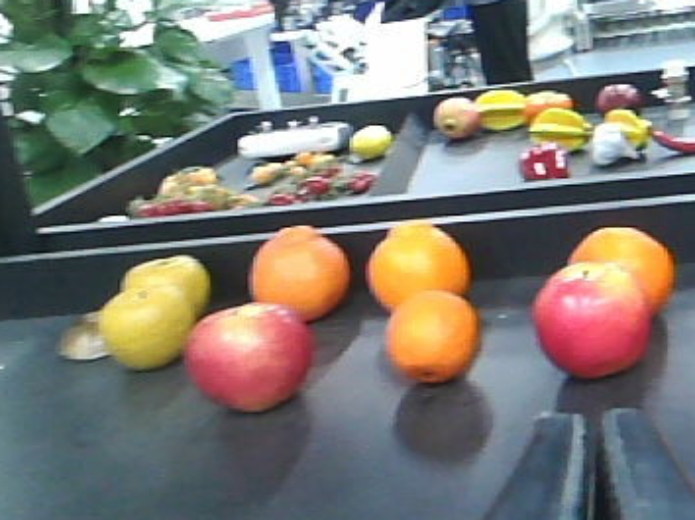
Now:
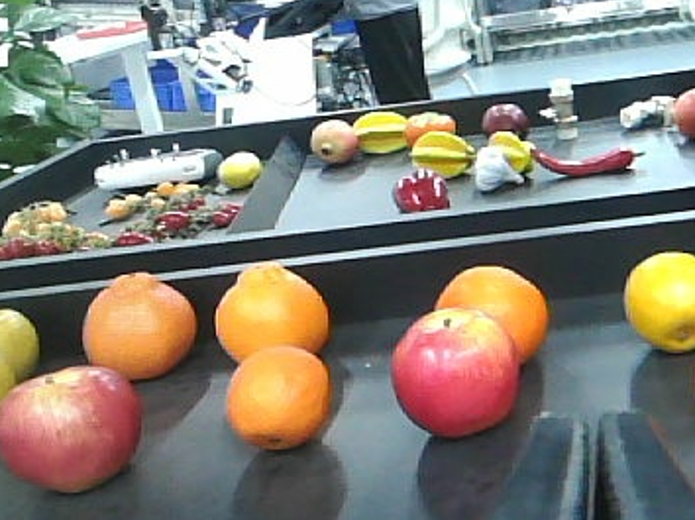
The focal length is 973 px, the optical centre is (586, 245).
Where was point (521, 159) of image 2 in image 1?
[637, 136]
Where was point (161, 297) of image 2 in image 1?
[321, 248]
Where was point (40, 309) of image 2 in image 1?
[210, 256]
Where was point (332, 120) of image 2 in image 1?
[455, 97]
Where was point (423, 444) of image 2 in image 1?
[559, 384]
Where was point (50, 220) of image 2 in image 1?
[202, 183]
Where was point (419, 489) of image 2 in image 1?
hidden
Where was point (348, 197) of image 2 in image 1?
[473, 167]
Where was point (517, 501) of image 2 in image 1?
on the gripper
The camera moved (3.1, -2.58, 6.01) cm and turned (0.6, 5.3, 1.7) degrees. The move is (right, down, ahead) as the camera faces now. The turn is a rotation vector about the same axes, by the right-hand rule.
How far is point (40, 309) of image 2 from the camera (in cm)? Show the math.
In image 1: (210, 256)
Lens distortion: too large to triangulate
Depth by eye ≈ 97.8 cm
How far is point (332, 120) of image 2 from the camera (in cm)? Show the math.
In image 1: (455, 97)
Lens distortion: small
With the camera's turn undone = (455, 97) rotated by (-0.6, -5.3, -1.7) degrees = (358, 110)
Parallax in x = 358 - 332 = 26 px
Pixels from centre = 358 - 586 = -228 px
Depth = (focal length * move right - pixels from centre * move ahead) / parallax = (973 * 3.1 - (-228) * 6.01) / 26 = (3016.3 - (-1370.28)) / 26 = 4386.58 / 26 = 168.7 cm
